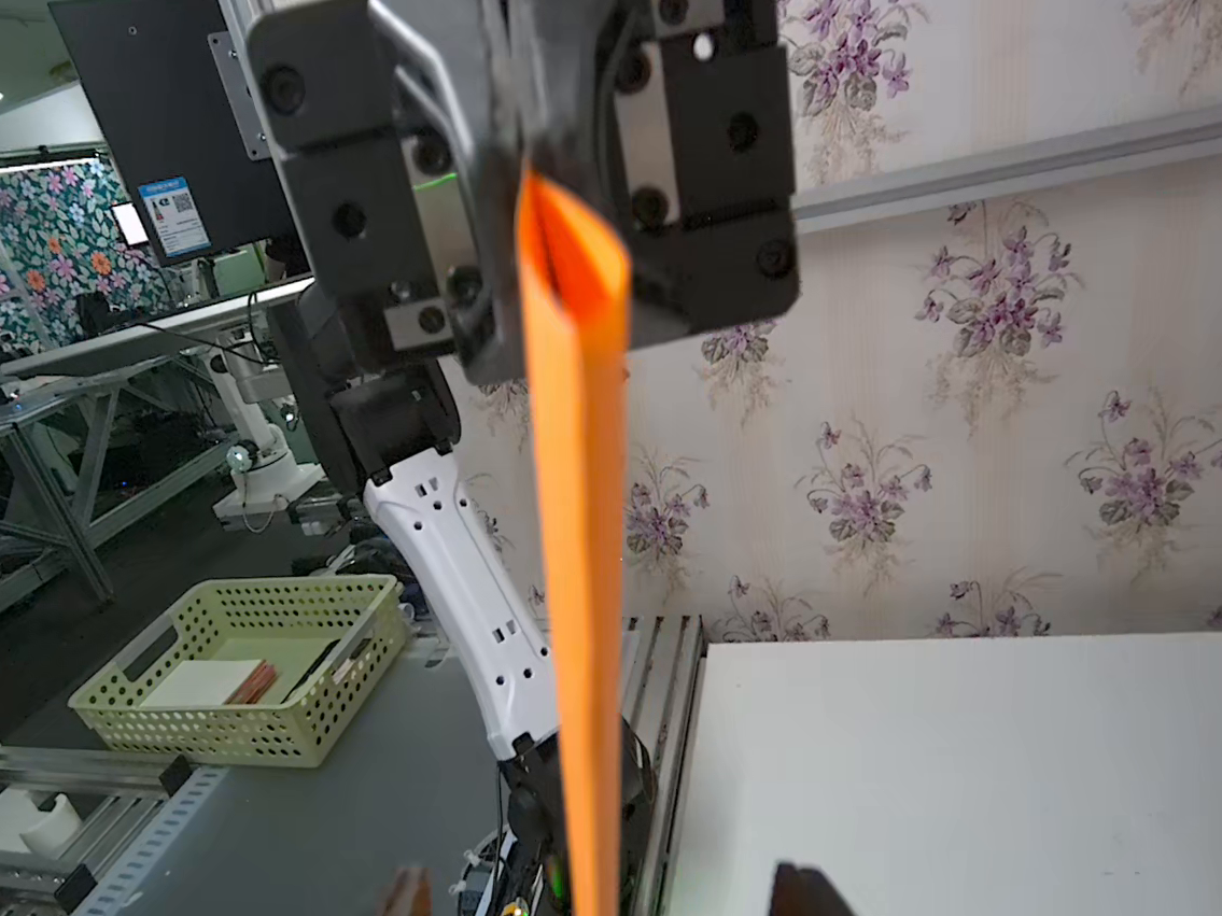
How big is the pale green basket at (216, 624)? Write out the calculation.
True size ≈ 32.1 cm
Edge pixels: (92, 678), (386, 669)
Size in the image = sqrt((386 - 92)^2 + (678 - 669)^2) = 294 px
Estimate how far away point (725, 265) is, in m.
0.15
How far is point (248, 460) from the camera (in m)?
1.29
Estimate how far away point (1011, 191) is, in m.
0.55
